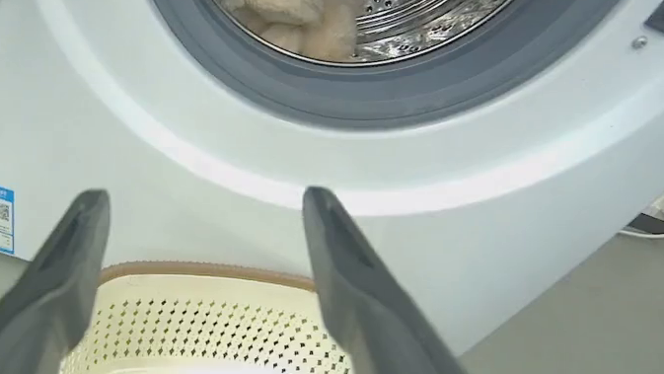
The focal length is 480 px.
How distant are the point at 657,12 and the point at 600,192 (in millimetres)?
147

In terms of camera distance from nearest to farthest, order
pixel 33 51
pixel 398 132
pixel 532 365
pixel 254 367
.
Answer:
1. pixel 33 51
2. pixel 398 132
3. pixel 254 367
4. pixel 532 365

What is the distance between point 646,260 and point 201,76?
118.0 centimetres

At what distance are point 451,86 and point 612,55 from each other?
0.11m

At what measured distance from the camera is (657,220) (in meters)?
1.34

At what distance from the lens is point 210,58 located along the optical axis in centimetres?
39.4

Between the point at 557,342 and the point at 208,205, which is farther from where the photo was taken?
the point at 557,342

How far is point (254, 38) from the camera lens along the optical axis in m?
0.45

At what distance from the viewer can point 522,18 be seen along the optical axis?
1.373ft

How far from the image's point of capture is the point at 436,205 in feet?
1.55

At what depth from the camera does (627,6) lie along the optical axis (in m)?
0.39

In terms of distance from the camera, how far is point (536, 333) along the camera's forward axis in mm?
877

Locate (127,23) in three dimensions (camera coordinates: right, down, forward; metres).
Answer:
(-0.162, -0.133, 0.370)

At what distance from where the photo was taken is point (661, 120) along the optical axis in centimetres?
42.2

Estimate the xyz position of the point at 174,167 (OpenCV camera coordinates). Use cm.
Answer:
(-14.4, -1.9, 43.3)

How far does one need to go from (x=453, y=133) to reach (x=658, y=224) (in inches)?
44.71

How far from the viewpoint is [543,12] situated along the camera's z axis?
403 mm

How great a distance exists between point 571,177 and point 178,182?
0.34 meters

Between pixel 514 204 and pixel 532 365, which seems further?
pixel 532 365

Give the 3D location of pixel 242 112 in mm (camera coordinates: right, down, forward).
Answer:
(-78, -67, 423)

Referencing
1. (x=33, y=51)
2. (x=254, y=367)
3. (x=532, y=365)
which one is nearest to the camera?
(x=33, y=51)

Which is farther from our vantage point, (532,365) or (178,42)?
(532,365)

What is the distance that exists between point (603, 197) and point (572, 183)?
0.03m
